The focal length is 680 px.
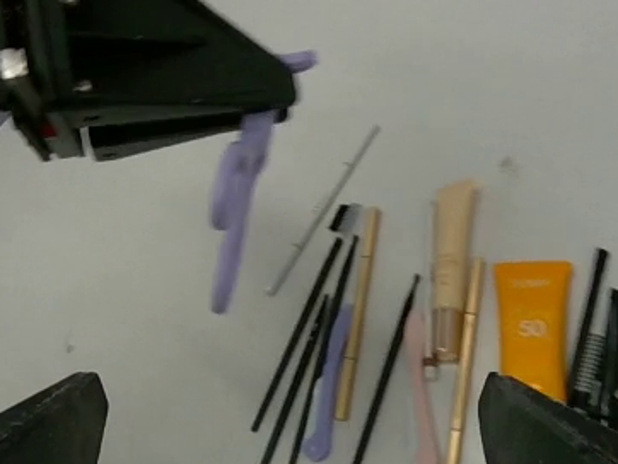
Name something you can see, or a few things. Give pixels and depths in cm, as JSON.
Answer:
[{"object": "orange-and-white tube", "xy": [533, 328], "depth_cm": 38.4}, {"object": "beige tube", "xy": [451, 255], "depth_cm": 42.9}]

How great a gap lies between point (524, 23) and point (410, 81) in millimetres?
92

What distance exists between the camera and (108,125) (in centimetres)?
25.4

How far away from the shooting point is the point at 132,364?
1.606ft

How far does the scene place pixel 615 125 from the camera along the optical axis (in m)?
0.449

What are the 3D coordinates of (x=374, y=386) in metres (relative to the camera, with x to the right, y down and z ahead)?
(0.041, 0.097, 0.417)

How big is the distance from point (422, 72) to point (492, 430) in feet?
1.406

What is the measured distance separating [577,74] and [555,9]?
0.065m

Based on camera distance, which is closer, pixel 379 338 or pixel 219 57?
pixel 219 57

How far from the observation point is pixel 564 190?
1.439 ft

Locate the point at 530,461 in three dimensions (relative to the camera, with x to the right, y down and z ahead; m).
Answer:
(0.038, 0.040, 0.114)

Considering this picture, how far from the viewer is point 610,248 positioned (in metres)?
0.409

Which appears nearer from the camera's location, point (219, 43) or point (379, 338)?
point (219, 43)

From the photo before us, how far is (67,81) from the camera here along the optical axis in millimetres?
214

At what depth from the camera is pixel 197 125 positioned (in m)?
0.256

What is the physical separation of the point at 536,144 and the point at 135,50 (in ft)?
1.026

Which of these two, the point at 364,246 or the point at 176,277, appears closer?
the point at 364,246

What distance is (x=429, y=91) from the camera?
517mm
